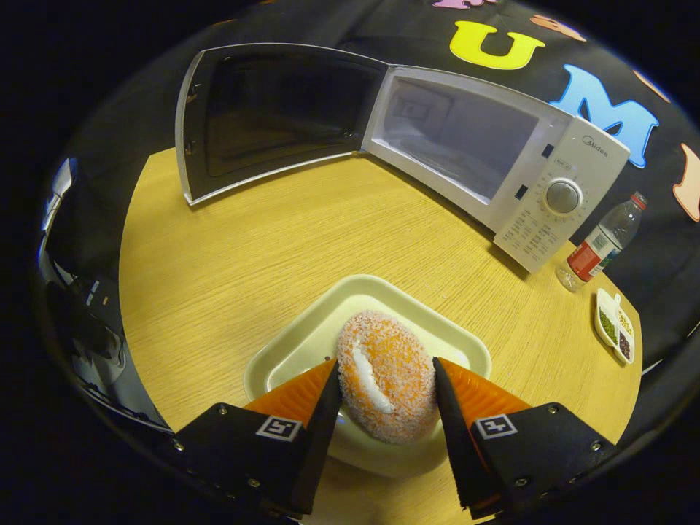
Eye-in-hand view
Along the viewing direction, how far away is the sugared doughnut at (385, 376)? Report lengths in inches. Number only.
4.4
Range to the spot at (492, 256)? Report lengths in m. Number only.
0.278
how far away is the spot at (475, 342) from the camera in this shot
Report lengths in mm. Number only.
164
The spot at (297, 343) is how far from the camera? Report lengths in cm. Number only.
16.1
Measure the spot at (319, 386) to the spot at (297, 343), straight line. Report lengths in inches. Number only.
2.3
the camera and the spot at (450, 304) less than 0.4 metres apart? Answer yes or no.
yes
